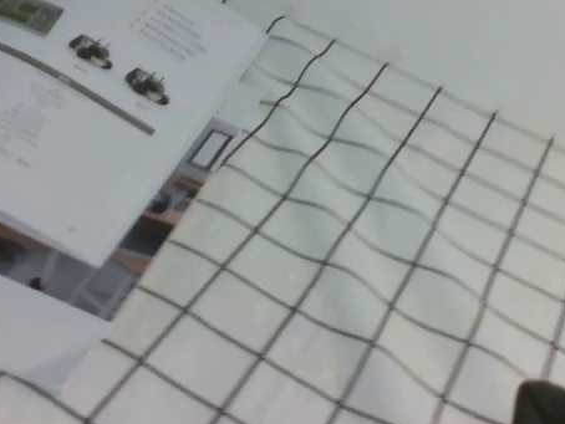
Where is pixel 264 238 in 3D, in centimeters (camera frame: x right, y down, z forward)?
(-1.1, 1.5, 43.8)

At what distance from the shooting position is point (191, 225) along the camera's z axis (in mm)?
431

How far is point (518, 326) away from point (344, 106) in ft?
0.661

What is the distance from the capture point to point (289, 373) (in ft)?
1.234

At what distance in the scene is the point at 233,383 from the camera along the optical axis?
36.5 cm

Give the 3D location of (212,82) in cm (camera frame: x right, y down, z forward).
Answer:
(-4.8, -8.9, 52.2)

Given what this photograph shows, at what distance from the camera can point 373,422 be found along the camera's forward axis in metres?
0.367

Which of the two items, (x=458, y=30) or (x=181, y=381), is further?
(x=458, y=30)

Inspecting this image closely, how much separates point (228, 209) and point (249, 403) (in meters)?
0.130

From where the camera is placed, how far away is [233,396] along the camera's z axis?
36.0 centimetres

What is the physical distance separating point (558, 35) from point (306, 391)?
325mm

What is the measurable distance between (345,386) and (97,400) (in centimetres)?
12.2

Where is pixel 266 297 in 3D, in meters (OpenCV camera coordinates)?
(-0.008, 0.047, 0.407)

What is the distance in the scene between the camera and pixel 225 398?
0.358m

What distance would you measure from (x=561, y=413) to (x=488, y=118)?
507 mm

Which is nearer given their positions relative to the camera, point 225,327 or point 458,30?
point 225,327

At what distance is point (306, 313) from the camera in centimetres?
40.5

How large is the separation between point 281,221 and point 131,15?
0.197 metres

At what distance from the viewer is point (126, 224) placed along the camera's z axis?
414mm

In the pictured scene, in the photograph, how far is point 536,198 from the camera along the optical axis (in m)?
0.531
